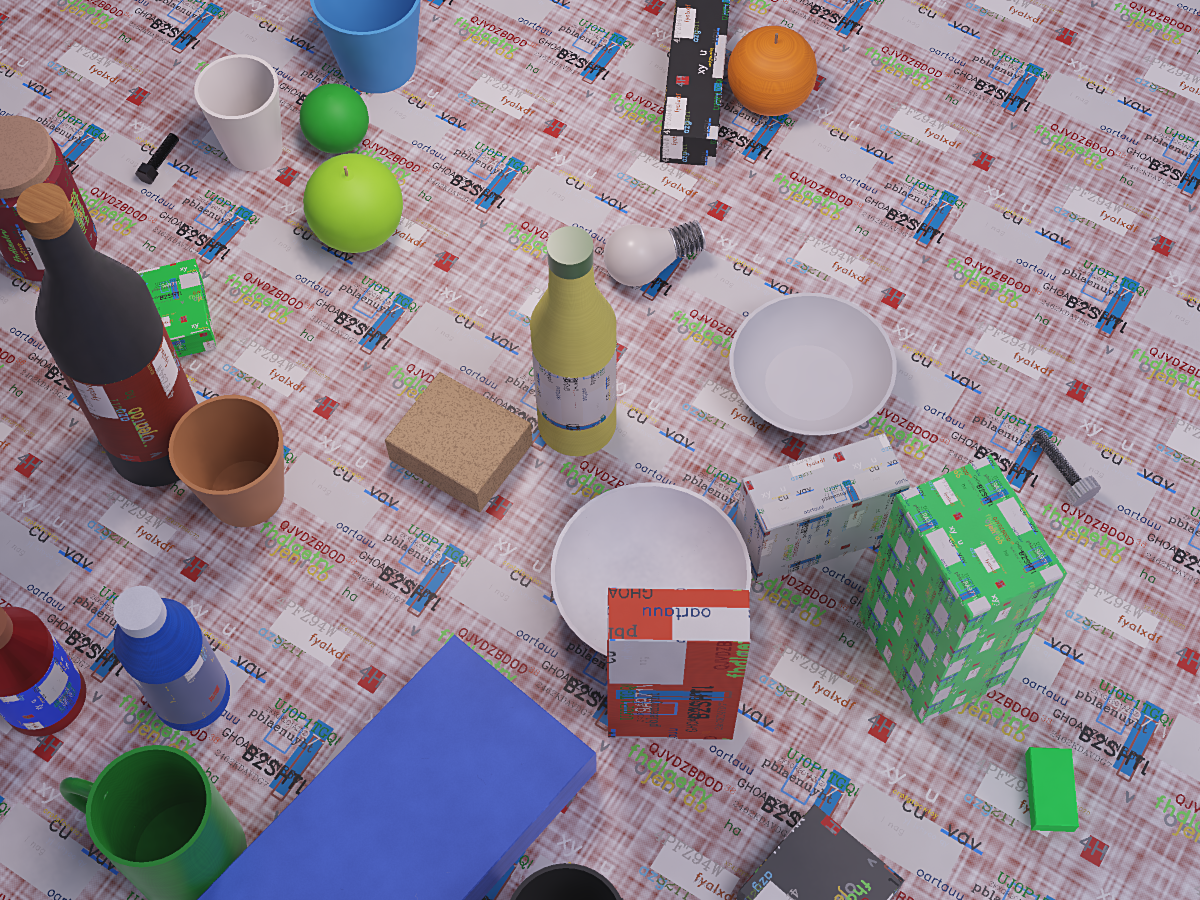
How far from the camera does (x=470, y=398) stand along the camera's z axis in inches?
50.11

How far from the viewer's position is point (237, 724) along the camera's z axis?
118.7 centimetres

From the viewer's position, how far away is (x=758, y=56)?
4.548ft

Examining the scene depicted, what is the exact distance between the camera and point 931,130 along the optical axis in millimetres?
1431

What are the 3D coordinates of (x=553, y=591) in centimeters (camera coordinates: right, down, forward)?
(-3.2, 9.9, 119.2)

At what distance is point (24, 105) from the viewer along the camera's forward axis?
1451 millimetres

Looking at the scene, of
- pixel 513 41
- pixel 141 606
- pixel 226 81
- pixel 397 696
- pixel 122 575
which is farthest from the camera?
pixel 513 41

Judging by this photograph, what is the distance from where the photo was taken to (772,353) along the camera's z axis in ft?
4.33

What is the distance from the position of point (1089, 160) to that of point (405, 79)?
57.8cm

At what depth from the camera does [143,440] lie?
3.987 ft

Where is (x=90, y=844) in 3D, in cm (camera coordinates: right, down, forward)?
(-34.3, 26.5, 114.7)

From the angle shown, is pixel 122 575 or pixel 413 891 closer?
pixel 413 891

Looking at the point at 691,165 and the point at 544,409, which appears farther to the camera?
the point at 691,165

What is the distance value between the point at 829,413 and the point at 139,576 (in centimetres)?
52.6

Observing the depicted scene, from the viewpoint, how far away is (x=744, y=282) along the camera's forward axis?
1.36 m

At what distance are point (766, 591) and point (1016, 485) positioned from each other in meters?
0.21

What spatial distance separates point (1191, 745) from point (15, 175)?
93.6cm
